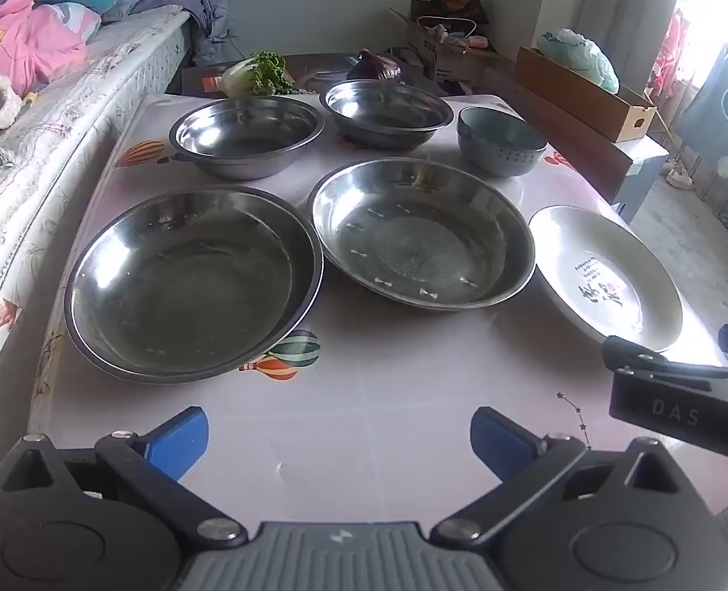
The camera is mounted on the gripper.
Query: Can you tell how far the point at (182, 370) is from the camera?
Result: About 24.6cm.
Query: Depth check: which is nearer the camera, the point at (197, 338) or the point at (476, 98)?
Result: The point at (197, 338).
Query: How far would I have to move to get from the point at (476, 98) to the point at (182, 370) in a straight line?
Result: About 63.7cm.
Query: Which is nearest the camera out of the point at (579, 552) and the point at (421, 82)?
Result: The point at (579, 552).
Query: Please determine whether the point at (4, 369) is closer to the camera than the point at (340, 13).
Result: Yes.
